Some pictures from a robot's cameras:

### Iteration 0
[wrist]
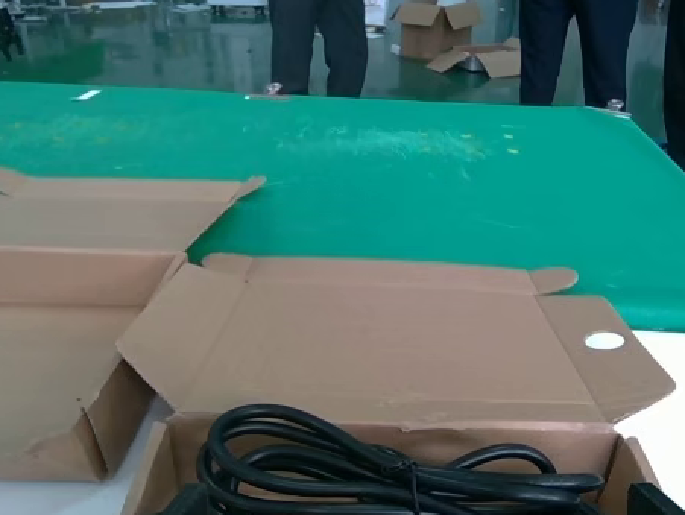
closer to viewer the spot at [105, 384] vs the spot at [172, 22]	the spot at [105, 384]
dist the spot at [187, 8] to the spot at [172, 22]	0.7 meters
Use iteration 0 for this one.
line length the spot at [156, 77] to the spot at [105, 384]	3.5 meters

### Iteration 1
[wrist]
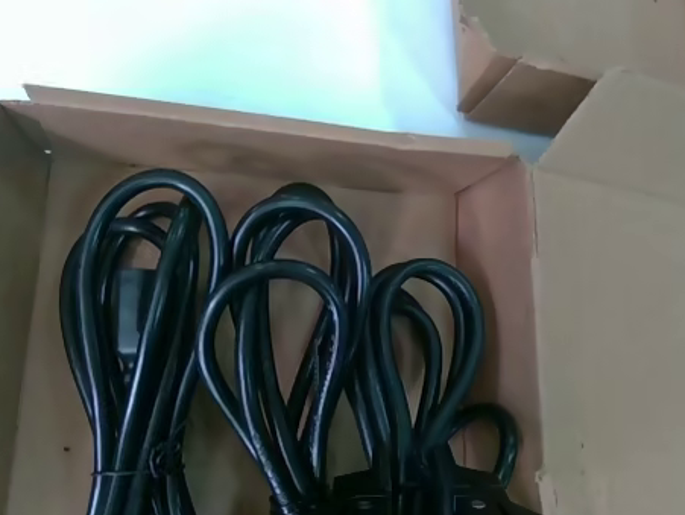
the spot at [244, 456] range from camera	0.2 meters
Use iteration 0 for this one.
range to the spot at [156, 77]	3.5 meters

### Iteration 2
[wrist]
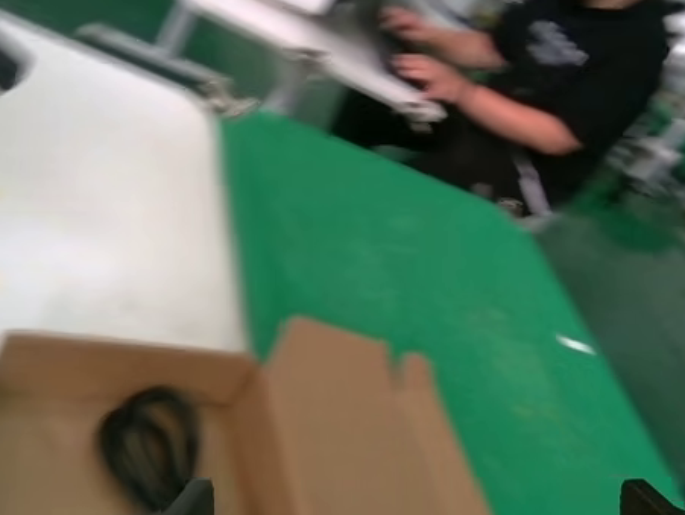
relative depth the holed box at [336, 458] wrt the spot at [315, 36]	-0.7 meters
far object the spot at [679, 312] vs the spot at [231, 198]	the spot at [679, 312]
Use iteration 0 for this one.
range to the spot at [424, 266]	0.5 meters
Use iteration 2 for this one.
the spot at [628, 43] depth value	1.3 meters
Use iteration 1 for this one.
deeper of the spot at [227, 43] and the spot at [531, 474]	the spot at [227, 43]
